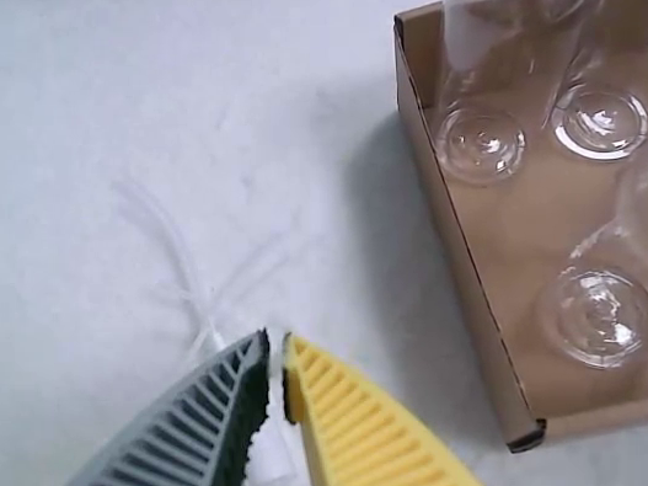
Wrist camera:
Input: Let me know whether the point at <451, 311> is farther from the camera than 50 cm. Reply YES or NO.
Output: NO.
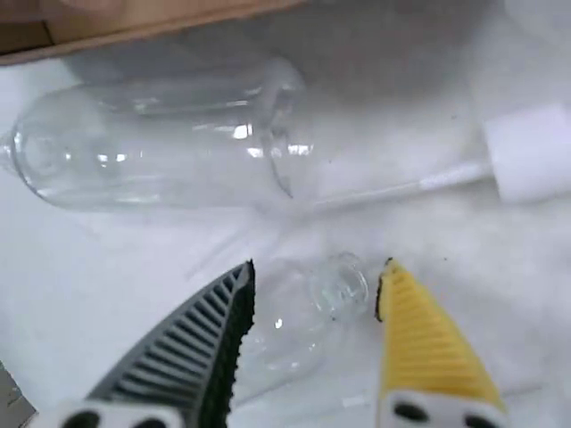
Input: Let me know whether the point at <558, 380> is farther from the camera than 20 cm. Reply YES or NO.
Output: NO.
